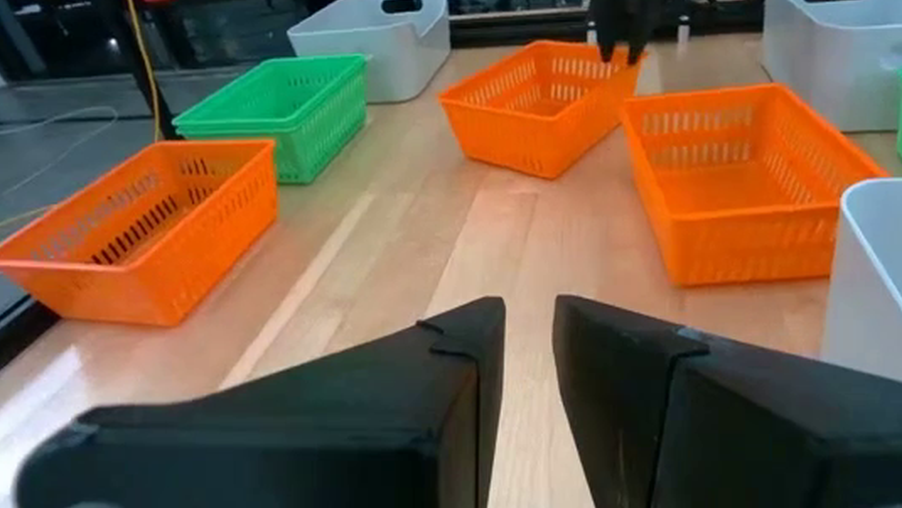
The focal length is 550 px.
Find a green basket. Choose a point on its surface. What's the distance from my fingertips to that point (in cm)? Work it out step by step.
Where the fingertips would meet: pixel (531, 324), depth ≈ 11.0 cm
Green basket: pixel (285, 91), depth ≈ 56.7 cm
Forward = object depth - fingertip depth = 56.7 - 11.0 = 45.7 cm
Right of the fingertips ≈ -21.3 cm
Down from the fingertips ≈ -16.1 cm
Total distance = √(forward² + right² + down²) = √(45.7² + (-21.3)² + (-16.1)²) = 52.9 cm
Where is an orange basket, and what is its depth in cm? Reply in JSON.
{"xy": [102, 275], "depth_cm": 31.1}
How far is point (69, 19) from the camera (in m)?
2.303
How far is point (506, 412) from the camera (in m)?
0.271
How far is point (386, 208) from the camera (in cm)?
43.4
